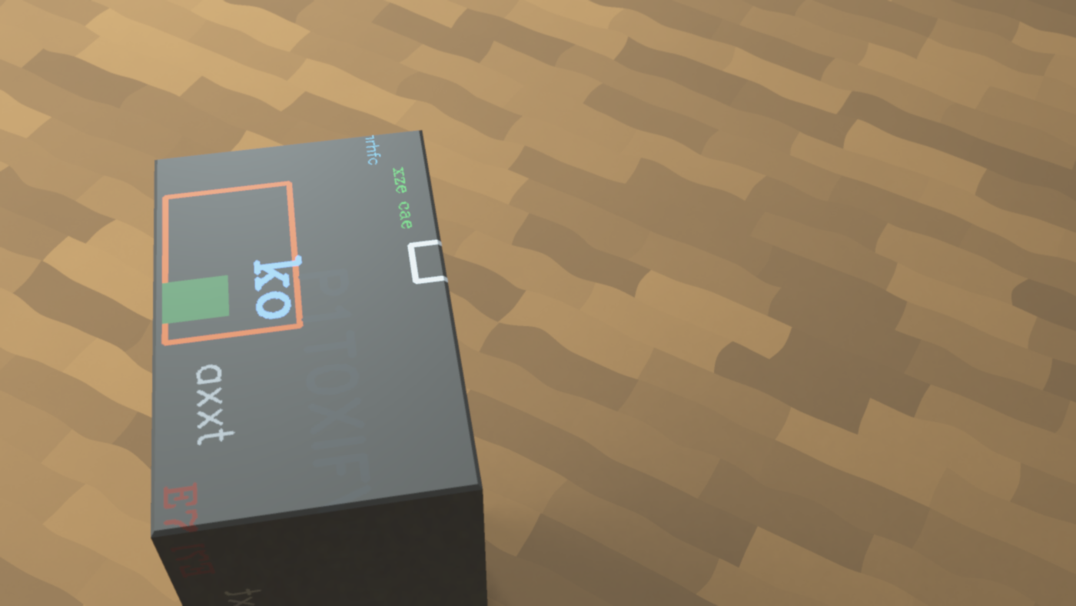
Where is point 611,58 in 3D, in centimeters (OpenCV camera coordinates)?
(3.1, -10.3, 54.8)

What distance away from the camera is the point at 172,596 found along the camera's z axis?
39.5cm

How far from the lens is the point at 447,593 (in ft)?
0.842

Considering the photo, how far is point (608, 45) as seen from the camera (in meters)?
0.553

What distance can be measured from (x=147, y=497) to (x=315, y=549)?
0.661ft

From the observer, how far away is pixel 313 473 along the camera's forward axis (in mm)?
228

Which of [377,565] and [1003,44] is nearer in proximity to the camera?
[377,565]

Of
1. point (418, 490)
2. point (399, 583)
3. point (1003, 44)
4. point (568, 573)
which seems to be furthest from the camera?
point (1003, 44)

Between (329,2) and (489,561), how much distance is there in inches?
10.97

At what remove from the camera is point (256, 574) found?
23.7 cm

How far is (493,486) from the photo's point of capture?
0.420m

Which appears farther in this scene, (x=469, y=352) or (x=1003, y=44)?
(x=1003, y=44)

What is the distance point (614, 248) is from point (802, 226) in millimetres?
72

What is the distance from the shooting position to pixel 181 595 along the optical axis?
0.239 metres

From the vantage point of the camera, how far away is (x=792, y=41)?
0.556 m

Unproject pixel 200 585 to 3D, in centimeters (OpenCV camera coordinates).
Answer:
(-6.2, 5.2, 23.7)

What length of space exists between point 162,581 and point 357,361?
0.190 m
